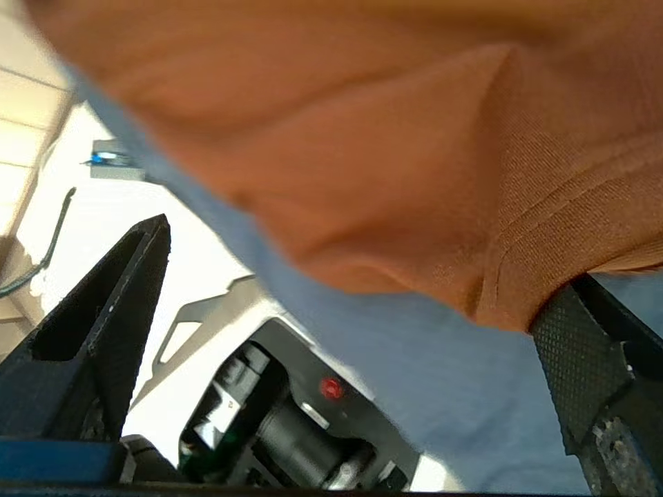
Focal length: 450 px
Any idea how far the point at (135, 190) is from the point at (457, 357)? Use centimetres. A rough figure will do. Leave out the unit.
113
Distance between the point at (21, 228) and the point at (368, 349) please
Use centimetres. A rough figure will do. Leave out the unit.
153
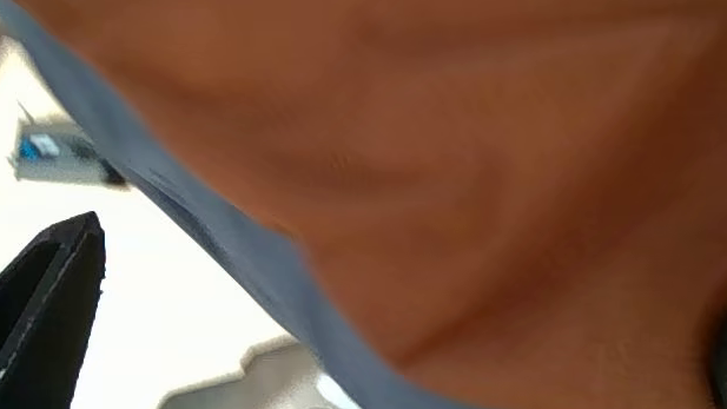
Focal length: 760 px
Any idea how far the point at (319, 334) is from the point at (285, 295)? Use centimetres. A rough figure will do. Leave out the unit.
2
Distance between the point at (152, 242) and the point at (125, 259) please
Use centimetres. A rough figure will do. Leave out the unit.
6
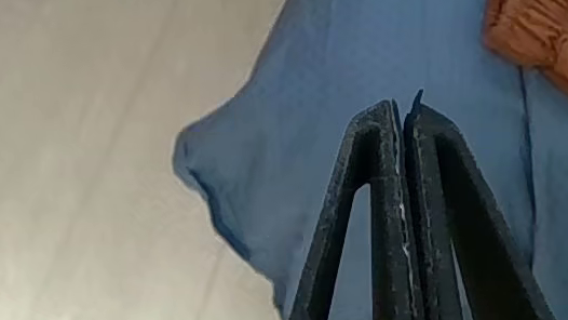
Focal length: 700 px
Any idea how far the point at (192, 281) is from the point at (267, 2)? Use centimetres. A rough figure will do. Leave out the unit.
49
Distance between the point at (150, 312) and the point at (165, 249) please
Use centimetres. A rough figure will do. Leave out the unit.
9
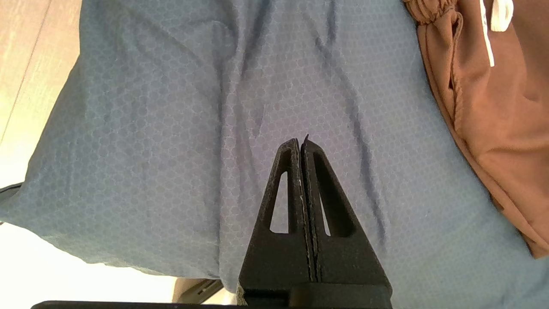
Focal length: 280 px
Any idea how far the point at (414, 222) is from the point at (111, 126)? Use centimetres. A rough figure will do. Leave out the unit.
28
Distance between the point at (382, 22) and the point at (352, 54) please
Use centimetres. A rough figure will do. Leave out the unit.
6
